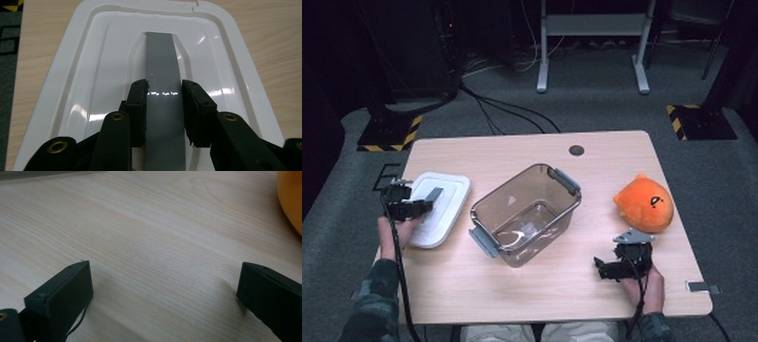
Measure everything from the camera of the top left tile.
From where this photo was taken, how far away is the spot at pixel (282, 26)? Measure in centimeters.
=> 22.7 centimeters
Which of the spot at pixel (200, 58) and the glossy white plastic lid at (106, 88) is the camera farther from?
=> the spot at pixel (200, 58)
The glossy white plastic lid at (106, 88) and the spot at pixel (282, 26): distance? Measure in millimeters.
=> 266 millimeters
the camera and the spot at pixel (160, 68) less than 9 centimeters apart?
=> no
